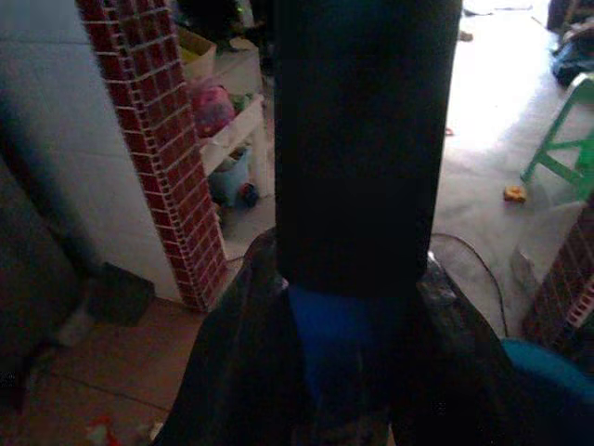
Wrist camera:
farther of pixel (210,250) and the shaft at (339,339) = pixel (210,250)
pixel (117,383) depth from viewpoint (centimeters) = 90.7
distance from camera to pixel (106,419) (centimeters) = 84.8
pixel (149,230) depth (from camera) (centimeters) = 91.6
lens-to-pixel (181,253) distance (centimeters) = 91.5
